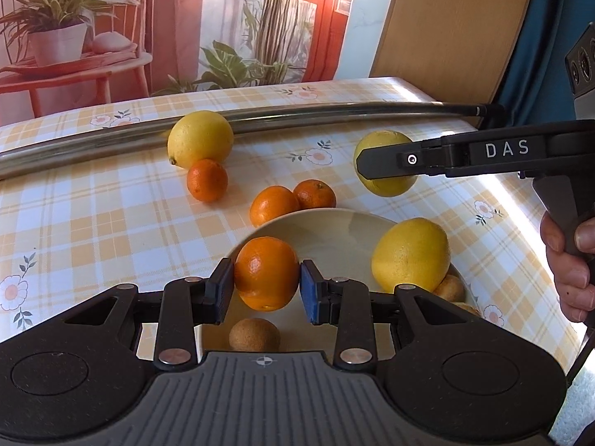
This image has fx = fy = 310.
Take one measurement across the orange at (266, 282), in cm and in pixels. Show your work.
Physical size ~ 3.7 cm
Opposite edges: (266, 236), (266, 311)
Size in pixels = 311 - 236 = 75 px
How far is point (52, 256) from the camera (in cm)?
19.2
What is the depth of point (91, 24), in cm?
50.4
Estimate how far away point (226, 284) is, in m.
0.122
